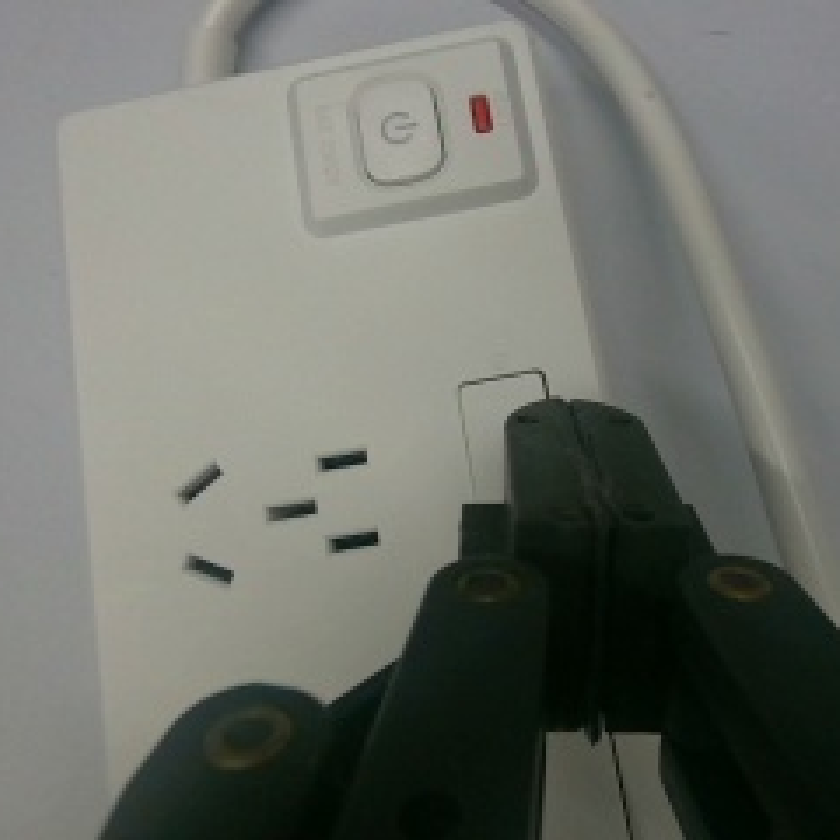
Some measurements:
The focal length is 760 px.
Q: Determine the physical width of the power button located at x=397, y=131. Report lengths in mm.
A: 13
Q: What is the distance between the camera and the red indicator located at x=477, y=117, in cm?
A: 12.3
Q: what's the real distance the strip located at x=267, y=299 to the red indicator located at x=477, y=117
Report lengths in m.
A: 0.045
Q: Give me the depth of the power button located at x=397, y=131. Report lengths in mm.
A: 123
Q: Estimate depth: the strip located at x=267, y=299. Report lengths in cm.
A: 12.4
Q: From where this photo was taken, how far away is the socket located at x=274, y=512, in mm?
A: 118
